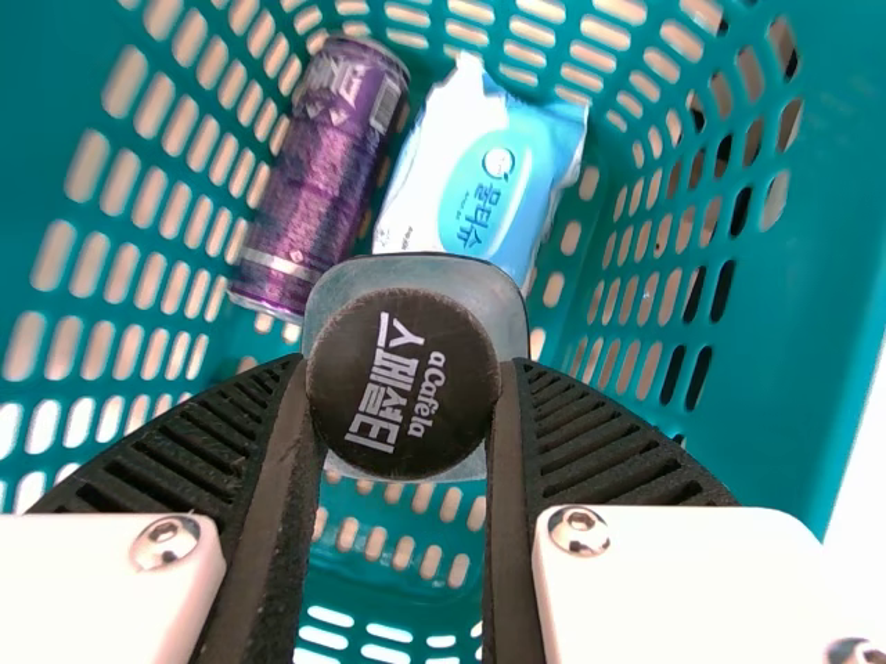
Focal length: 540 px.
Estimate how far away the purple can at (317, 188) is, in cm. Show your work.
Real span ~ 15.3 cm
Opposite edges: (275, 315), (368, 40)
Apparent span = sqrt((368 - 275)**2 + (315 - 40)**2) = 290 px
Depth = focal length * real span / apparent span = 540 * 15.3 / 290 = 28.5 cm
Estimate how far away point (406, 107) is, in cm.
30.6
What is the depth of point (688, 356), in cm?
20.6
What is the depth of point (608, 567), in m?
0.062
